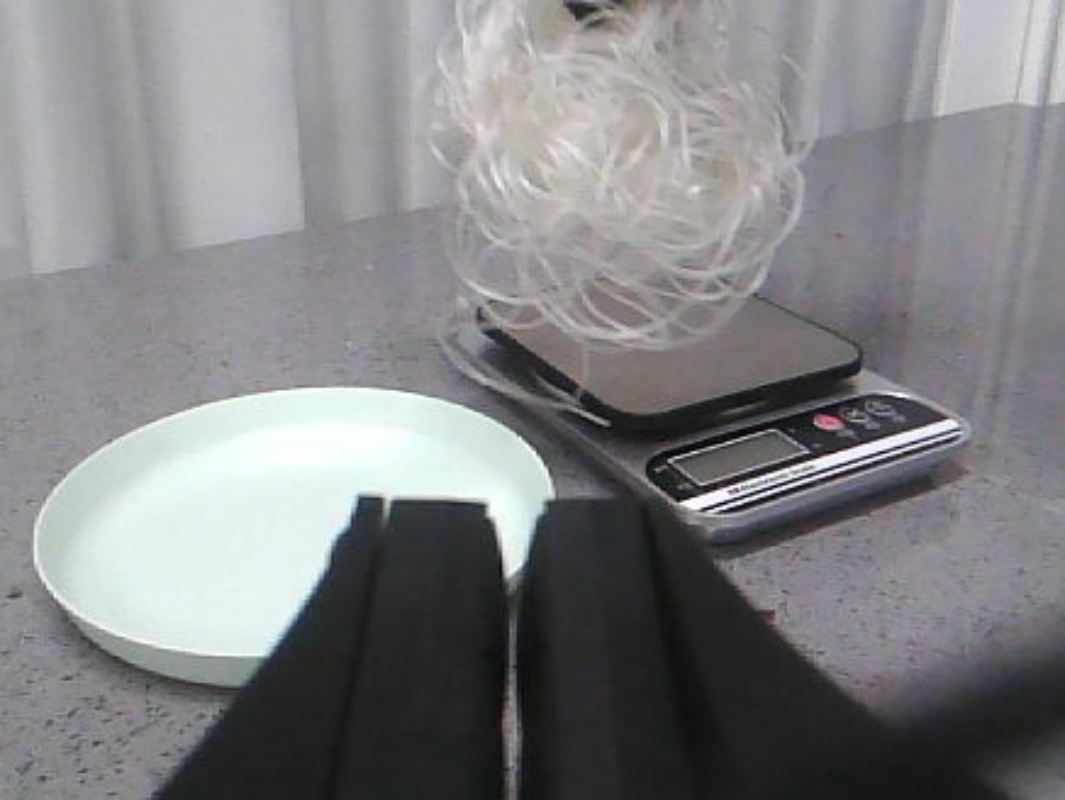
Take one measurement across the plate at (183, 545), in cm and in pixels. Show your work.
True size ≈ 18.0 cm
Edge pixels: (62, 606), (508, 429)
Size in pixels = √((508 − 62)² + (606 − 429)²) = 480 px
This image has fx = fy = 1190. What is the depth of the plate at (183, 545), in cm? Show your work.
Depth = focal length × true size ÷ size in pixels = 1190 × 18.0 ÷ 480 = 44.6 cm
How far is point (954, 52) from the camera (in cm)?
117.4
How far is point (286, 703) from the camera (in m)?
0.08
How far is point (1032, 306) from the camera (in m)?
0.68
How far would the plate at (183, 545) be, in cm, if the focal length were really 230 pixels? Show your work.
Depth = focal length × true size ÷ size in pixels = 230 × 18.0 ÷ 480 = 8.6 cm
